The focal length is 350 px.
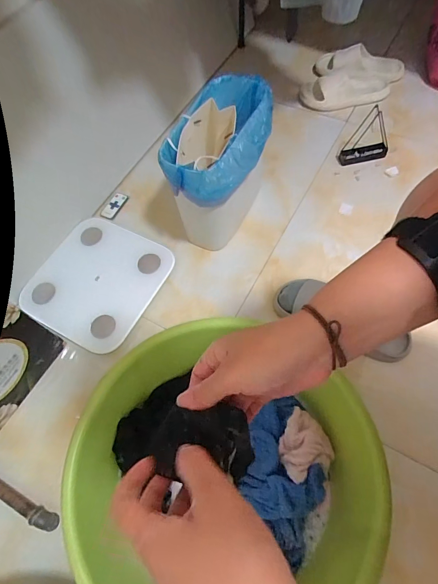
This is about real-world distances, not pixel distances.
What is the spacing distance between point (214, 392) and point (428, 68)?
4.035ft

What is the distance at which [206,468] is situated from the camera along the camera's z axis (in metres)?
0.23

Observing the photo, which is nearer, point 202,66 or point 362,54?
point 362,54

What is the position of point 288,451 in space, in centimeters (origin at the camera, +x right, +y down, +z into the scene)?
(10.9, 24.9, 54.7)

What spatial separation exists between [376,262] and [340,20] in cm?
81.3

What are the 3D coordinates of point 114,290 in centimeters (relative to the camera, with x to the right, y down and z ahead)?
(-24.4, -0.4, 81.3)

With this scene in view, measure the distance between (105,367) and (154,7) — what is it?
3.553 ft

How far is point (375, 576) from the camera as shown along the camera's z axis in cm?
42.1

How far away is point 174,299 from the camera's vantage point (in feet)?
2.65

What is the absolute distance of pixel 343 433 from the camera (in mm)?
581

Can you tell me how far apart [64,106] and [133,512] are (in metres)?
1.15

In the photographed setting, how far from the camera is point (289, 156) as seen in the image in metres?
0.98

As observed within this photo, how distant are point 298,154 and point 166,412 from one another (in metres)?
0.77

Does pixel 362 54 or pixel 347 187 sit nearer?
pixel 347 187

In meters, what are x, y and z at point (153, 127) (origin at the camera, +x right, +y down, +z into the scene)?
(-0.206, -0.518, 1.099)

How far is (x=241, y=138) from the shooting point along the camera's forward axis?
648 millimetres

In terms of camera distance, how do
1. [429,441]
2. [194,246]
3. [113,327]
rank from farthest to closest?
[194,246], [113,327], [429,441]

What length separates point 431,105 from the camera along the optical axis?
3.324 ft

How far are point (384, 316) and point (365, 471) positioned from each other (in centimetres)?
38.1

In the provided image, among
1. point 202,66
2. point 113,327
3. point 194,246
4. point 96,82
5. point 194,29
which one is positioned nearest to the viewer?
point 113,327

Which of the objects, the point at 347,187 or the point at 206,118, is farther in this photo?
the point at 347,187

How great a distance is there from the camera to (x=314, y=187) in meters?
0.89

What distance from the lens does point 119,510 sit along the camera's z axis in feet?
0.76
